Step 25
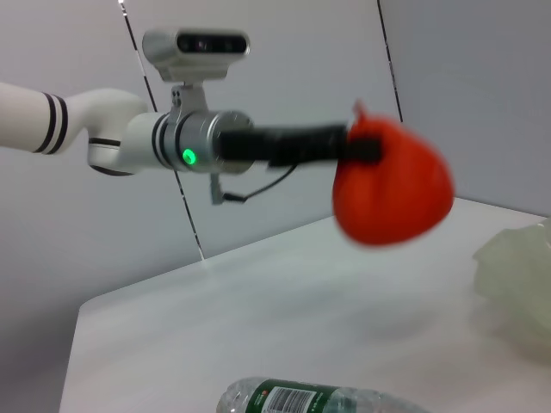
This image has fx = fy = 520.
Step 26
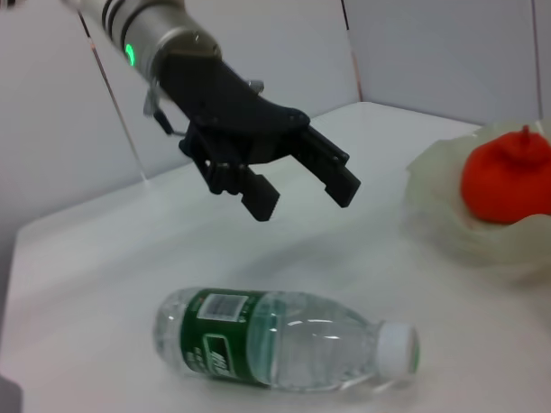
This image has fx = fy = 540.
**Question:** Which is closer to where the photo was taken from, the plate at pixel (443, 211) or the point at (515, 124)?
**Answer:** the plate at pixel (443, 211)

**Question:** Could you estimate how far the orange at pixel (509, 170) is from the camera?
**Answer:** 459 mm

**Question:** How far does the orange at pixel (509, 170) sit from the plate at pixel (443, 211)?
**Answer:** 68 mm

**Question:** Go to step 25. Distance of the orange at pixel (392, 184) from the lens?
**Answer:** 379 mm

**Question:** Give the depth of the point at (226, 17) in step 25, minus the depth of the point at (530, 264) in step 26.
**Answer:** 389 mm

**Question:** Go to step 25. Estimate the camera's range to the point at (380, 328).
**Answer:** 505 mm

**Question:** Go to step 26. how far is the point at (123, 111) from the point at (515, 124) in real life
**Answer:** 572 mm

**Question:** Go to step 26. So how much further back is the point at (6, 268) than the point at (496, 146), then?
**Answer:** 399 mm

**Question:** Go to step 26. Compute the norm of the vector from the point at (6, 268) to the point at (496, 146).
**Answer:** 745 mm

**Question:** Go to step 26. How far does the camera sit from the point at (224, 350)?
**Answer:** 352 mm

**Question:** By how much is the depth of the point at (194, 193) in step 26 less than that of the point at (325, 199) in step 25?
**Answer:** 151 mm

